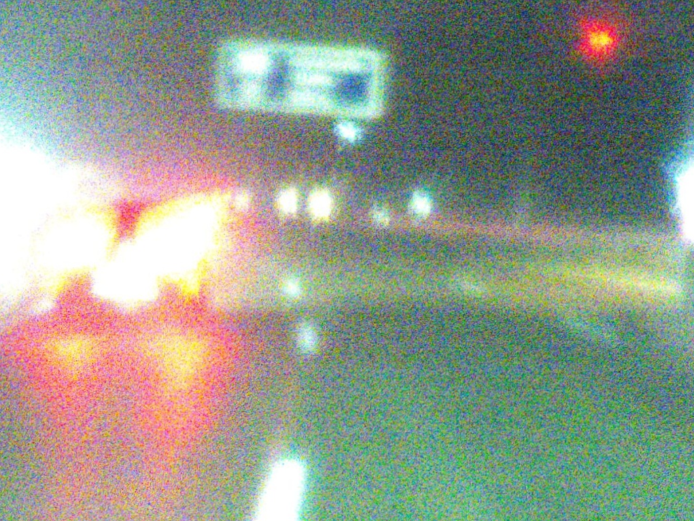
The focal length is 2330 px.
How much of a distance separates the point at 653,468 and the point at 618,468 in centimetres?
25

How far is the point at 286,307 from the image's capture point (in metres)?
28.1

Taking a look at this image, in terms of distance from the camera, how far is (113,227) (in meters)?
28.0

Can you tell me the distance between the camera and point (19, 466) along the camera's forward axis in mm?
14007

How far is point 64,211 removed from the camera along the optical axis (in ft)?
91.8

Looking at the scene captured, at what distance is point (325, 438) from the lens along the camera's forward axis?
15.8 metres

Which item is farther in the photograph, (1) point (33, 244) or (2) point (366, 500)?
(1) point (33, 244)

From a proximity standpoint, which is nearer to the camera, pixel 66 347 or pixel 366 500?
pixel 366 500

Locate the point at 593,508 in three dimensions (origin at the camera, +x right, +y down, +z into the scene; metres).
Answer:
(1.29, 1.28, 12.11)

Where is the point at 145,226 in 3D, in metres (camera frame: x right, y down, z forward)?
(-2.41, -0.40, 27.91)

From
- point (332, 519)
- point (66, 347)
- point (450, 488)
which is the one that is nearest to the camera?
point (332, 519)

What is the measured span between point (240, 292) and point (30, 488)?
50.4 ft

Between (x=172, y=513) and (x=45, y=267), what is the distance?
645 inches

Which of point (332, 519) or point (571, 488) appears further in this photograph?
point (571, 488)

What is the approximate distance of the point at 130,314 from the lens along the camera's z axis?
27898 mm

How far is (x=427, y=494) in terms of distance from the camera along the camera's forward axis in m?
12.6

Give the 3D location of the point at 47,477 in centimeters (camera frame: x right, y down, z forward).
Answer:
(-169, 121, 1324)

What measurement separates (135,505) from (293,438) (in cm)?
409

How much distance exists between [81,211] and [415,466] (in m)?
14.6

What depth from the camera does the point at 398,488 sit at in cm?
1304

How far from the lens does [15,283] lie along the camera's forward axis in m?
27.9

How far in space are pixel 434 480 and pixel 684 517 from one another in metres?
1.95

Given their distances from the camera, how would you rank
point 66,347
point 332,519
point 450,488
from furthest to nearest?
point 66,347
point 450,488
point 332,519
